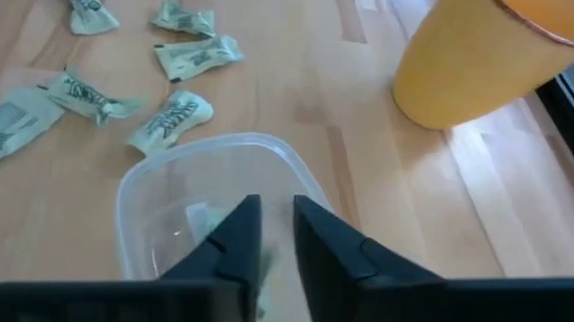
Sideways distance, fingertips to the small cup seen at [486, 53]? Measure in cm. right by 12.7
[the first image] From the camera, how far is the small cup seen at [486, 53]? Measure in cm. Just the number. 19.8
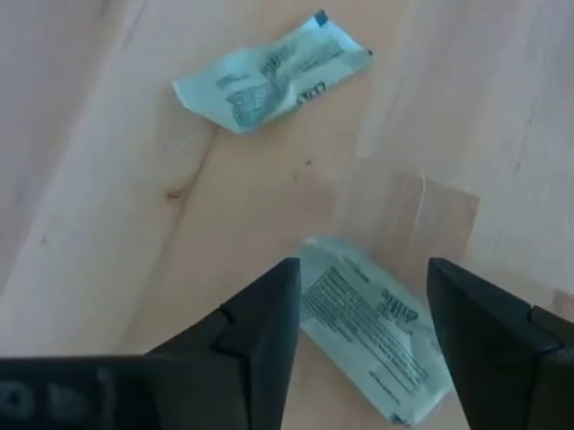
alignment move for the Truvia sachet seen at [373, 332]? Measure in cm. right by 0.1, then down by 1.7
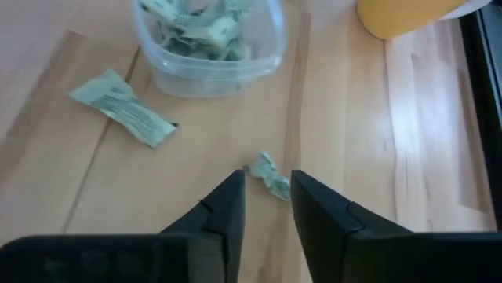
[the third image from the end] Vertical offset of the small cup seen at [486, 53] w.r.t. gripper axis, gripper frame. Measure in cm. up by 4.2
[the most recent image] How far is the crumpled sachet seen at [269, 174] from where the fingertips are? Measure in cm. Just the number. 6.1
